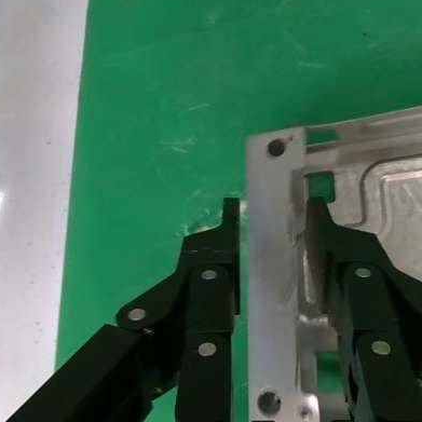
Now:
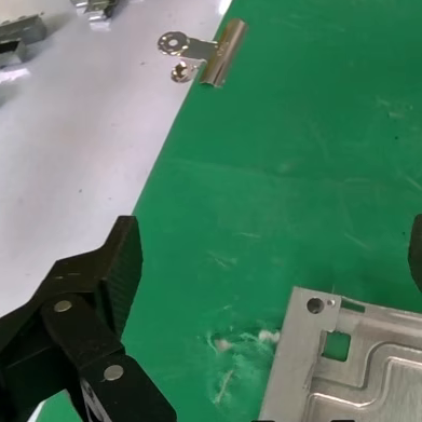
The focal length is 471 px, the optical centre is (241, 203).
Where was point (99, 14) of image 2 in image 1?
out of view
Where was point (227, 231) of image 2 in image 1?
[173, 113]
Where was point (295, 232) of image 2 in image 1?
[244, 84]
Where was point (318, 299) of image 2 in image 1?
[279, 139]
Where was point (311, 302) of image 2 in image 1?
[272, 146]
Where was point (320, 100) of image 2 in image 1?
out of view
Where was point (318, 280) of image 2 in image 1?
[284, 124]
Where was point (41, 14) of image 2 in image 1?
out of view
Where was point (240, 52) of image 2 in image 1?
out of view
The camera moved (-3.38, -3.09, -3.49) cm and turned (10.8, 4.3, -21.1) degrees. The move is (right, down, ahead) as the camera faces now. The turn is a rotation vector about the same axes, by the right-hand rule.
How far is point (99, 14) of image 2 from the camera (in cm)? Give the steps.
Match in image 1: out of view, so can't triangulate
Depth ~ 61.6 cm
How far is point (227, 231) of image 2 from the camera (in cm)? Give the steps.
Match in image 1: (173, 113)
Lens distortion: small
Corrected for the turn = (173, 113) rotated by (-10.8, -4.3, 21.1) degrees = (160, 176)
Shift in x = 160 - 227 = -67 px
Pixels from centre = 160 - 241 = -81 px
Depth = (focal length * move right - pixels from centre * move ahead) / shift = (471 * (-3.38) - (-81) * (-3.49)) / (-67) = (-1591.98 - 282.69) / (-67) = -1874.67 / (-67) = 28.0 cm
